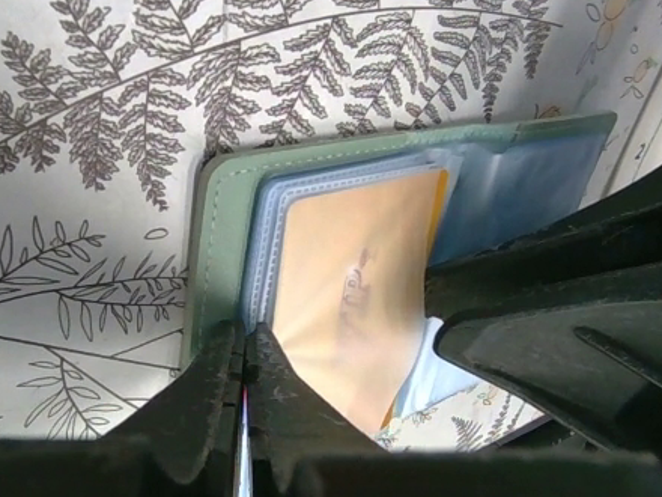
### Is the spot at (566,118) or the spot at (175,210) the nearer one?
The spot at (175,210).

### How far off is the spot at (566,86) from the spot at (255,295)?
125 mm.

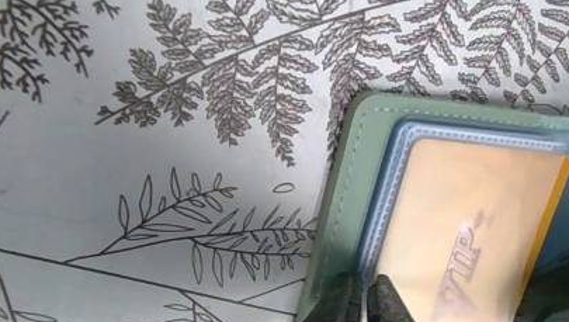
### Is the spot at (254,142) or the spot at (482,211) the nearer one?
The spot at (254,142).

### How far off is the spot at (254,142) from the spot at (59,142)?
35 mm.

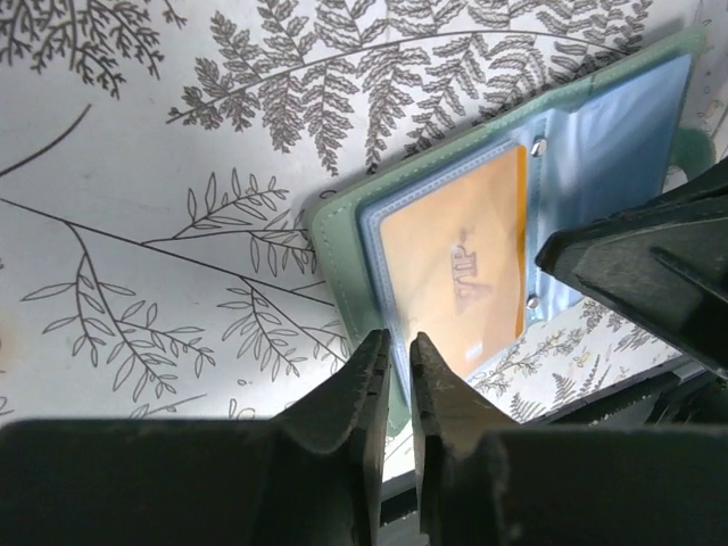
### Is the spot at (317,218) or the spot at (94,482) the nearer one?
The spot at (94,482).

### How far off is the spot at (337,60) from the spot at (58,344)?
86 mm.

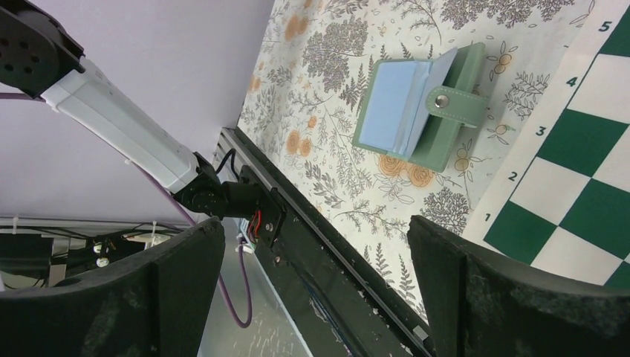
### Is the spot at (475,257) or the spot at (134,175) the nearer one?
The spot at (475,257).

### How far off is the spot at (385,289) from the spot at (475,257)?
260 mm.

